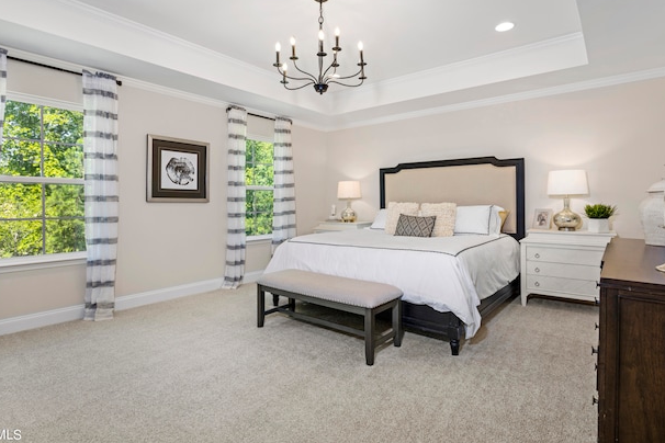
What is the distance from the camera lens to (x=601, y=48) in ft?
10.3

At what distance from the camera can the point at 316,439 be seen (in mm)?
1733

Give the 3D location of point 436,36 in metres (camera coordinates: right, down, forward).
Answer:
(0.99, -1.76, 3.53)

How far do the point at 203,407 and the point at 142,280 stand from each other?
2.49 meters

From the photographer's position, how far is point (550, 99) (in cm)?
422

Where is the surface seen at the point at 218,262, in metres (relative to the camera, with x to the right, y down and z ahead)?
(-1.45, 0.53, 4.79)

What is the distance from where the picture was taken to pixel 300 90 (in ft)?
16.2

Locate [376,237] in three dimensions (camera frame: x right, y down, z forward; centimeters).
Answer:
(47, 17, 394)

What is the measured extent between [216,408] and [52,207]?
273 centimetres

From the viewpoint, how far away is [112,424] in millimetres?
1857

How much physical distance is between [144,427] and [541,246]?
373cm

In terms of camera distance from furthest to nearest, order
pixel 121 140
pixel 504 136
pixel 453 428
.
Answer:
pixel 504 136
pixel 121 140
pixel 453 428

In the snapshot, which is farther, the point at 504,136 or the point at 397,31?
the point at 504,136

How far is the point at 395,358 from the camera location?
2.61 m

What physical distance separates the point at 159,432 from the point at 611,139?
4.70 meters

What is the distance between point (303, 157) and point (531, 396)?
4.58 m

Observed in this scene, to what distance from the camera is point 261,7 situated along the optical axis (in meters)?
3.04

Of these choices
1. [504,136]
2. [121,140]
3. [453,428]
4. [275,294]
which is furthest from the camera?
[504,136]

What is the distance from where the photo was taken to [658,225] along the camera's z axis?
7.39 feet

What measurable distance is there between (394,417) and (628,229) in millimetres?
3469

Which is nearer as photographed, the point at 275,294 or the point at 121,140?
the point at 275,294

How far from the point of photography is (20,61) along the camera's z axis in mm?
3202
